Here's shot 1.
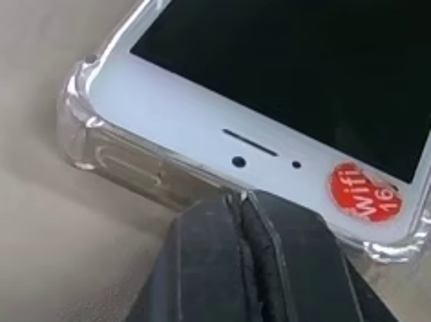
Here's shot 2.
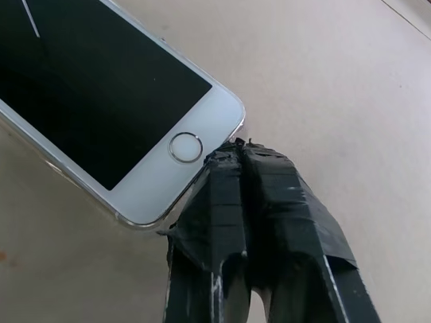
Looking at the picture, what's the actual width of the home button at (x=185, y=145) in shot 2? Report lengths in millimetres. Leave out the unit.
11

